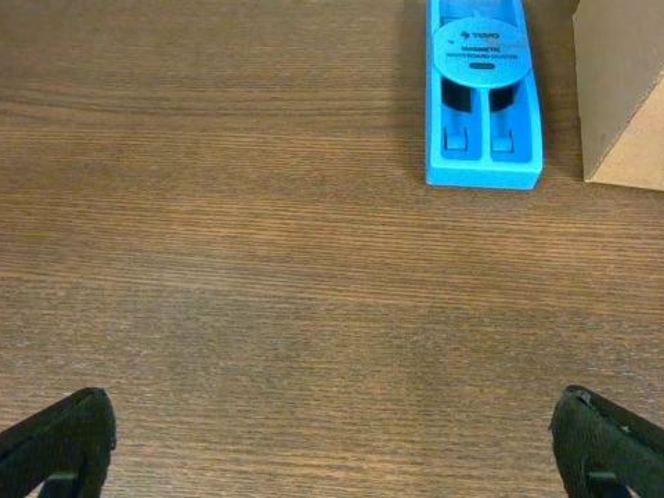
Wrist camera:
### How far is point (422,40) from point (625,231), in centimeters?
Point (422,40) and point (625,231) are 16.5 centimeters apart.

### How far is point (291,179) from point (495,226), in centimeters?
Point (291,179) and point (495,226) are 10.6 centimeters apart.

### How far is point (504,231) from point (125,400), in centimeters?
Point (504,231) and point (125,400) are 18.5 centimeters apart.

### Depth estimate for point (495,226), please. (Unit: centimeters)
The distance between the lens and point (495,226) is 21.5 centimeters.

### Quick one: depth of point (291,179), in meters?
From where the picture was taken, point (291,179) is about 0.236 meters away.

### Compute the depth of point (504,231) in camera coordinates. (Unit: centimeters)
Along the camera's viewing axis, point (504,231) is 21.3 centimeters out.

